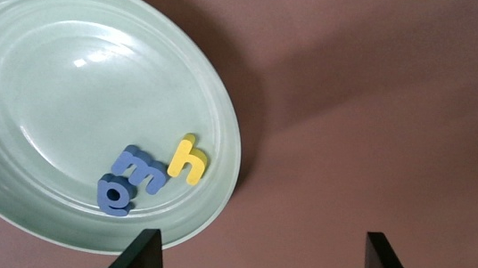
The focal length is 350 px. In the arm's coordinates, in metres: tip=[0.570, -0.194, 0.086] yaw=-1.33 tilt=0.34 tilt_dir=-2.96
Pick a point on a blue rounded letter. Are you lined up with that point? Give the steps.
Blue rounded letter: pixel (113, 195)
Where the gripper would land: (274, 152)
Gap right in the image ≈ -0.122 m
Gap up in the image ≈ -0.033 m
Image right, in the arm's axes = (cos(yaw), sin(yaw)) = (cos(-1.33), sin(-1.33)) = (0.238, -0.971)
Image up, in the arm's axes = (-sin(yaw), cos(yaw)) = (0.971, 0.238)
Move = gap right * image right + gap up * image up = -0.122 * (0.238, -0.971) + (-0.033) * (0.971, 0.238) = (-0.061, 0.111) m
Target = tip + move = (0.570, -0.194) + (-0.061, 0.111) = (0.509, -0.083) m
Length of the move = sqrt((-0.061)^2 + 0.111^2) = 0.127 m
Lined up (within 0.02 m)? 0.127 >= 0.02, so no
